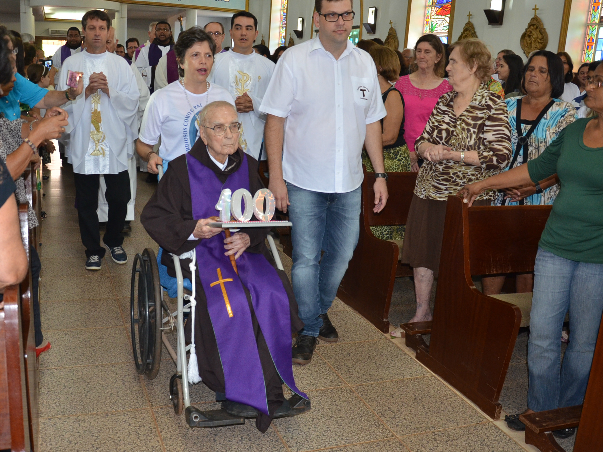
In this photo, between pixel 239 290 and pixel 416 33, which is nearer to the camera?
pixel 239 290

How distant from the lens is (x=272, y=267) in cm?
274

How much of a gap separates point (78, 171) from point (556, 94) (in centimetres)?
322

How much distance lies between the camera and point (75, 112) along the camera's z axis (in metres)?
4.60

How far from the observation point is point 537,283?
2.65 m

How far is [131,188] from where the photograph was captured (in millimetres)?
5737

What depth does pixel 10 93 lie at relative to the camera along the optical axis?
2701mm

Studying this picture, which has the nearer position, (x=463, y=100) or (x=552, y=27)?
(x=463, y=100)

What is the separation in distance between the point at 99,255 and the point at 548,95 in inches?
126

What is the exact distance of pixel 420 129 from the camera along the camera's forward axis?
13.7ft

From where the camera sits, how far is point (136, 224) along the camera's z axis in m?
5.83

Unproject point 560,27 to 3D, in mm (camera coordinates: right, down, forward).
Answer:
(3274, -2522, 8114)

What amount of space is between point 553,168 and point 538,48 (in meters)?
6.23

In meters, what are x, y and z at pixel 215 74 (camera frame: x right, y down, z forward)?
(-0.64, -1.13, 4.62)

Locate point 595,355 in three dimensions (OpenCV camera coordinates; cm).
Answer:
(107, 47, 233)

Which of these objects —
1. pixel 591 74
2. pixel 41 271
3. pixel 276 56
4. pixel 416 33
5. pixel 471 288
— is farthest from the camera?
pixel 416 33

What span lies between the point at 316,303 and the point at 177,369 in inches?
37.6

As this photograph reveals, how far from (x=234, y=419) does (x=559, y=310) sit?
140 cm

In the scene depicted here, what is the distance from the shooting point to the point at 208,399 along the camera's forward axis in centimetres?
284

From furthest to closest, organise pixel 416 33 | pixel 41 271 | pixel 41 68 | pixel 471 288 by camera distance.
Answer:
pixel 416 33 → pixel 41 68 → pixel 41 271 → pixel 471 288

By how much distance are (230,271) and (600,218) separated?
4.80 ft

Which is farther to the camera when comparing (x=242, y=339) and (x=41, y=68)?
(x=41, y=68)

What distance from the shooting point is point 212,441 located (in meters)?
2.50
